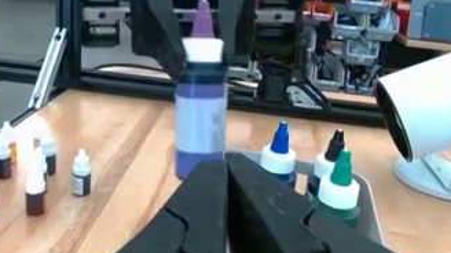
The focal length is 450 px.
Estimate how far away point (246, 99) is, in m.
0.753
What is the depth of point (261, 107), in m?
0.747
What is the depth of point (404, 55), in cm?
217.9
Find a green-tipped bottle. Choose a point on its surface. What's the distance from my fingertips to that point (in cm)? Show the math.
Where the fingertips would meet: pixel (223, 169), depth ≈ 10.9 cm
Green-tipped bottle: pixel (338, 187), depth ≈ 31.3 cm
Forward = object depth - fingertip depth = 31.3 - 10.9 = 20.4 cm
Right of the fingertips ≈ 10.1 cm
Down from the fingertips ≈ 4.8 cm
Straight-line distance = √(forward² + right² + down²) = √(20.4² + 10.1² + 4.8²) = 23.3 cm
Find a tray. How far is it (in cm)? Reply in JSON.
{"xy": [369, 219], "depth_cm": 32.9}
